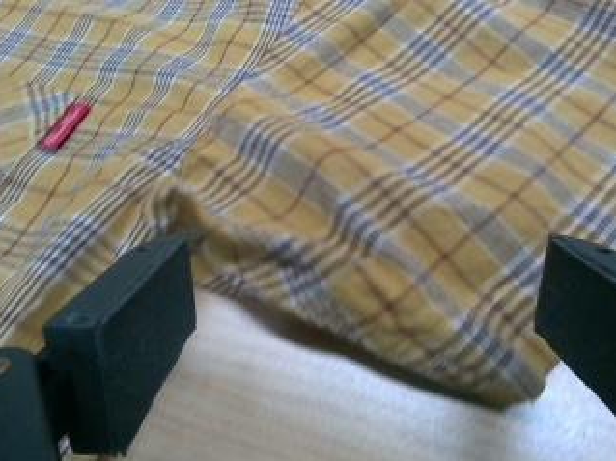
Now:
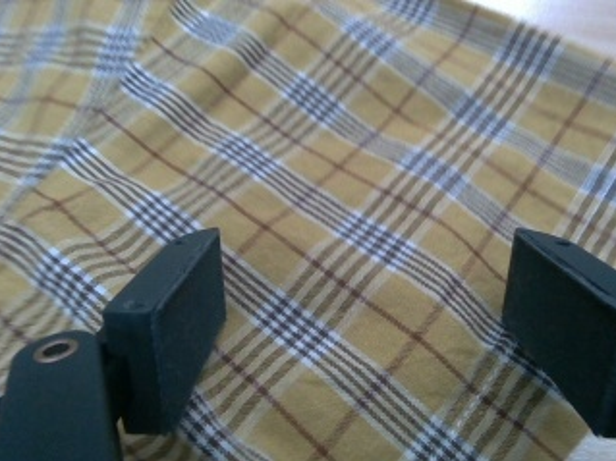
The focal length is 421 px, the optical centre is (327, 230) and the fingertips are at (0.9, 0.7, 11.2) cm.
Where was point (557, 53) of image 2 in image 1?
out of view
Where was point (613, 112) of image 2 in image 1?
out of view
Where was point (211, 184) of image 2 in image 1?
[353, 101]
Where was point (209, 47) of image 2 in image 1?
[348, 9]
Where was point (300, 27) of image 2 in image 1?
out of view
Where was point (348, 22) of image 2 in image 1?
out of view
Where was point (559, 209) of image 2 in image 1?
out of view
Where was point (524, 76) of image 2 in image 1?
[600, 37]
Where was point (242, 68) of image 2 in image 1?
[373, 25]
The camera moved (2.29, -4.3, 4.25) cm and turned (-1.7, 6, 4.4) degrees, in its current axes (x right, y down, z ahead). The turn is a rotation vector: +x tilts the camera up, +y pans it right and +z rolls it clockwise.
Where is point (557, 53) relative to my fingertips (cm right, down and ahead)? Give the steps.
In image 1: out of view, so can't triangulate
Estimated depth ≈ 14.3 cm
Right of the camera = (x - centre x) · depth / focal length = (557 - 327) · 14.3 / 421 = 7.8 cm
Down from the camera = (y - centre y) · depth / focal length = (53 - 230) · 14.3 / 421 = -6.0 cm
Offset = (right, down, depth) - fingertips = (7.8, -6.0, 14.3) - (0.9, 0.7, 11.2) = (6.9, -6.7, 3.1) cm
Would closing now pinch that exact spot? no
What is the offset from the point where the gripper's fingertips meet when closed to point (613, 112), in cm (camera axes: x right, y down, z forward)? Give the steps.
In image 1: out of view, so can't triangulate
Estimated depth ≈ 13.5 cm
Right of the camera = (x - centre x) · depth / focal length = (613 - 327) · 13.5 / 421 = 9.2 cm
Down from the camera = (y - centre y) · depth / focal length = (112 - 230) · 13.5 / 421 = -3.8 cm
Offset = (right, down, depth) - fingertips = (9.2, -3.8, 13.5) - (0.9, 0.7, 11.2) = (8.3, -4.5, 2.3) cm
Would closing now pinch that exact spot? no
